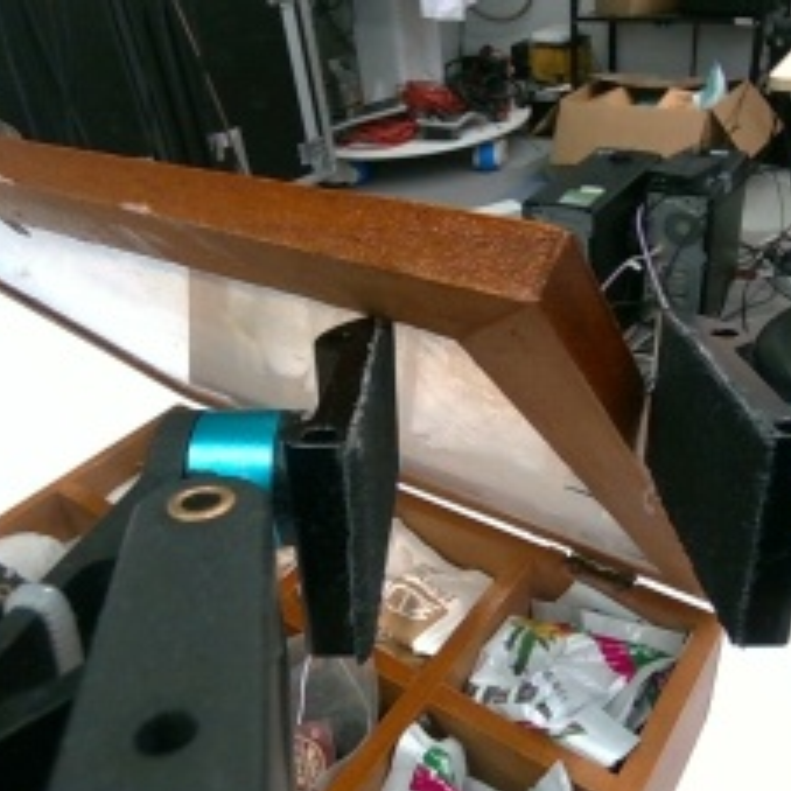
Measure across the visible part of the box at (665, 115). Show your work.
Real size ≈ 68.4 cm
Endpoints: (553, 120), (773, 111)
Size in the image = √((773 - 553)² + (120 - 111)²) = 220 px
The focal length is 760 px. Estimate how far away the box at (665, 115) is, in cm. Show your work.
Distance from the camera = focal length · real size / size in the image = 760 · 68.4 / 220 = 236.3 cm
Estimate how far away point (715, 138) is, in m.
2.194
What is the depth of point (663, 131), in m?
2.243
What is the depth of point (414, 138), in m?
2.831
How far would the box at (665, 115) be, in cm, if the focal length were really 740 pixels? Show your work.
Distance from the camera = focal length · real size / size in the image = 740 · 68.4 / 220 = 230.1 cm
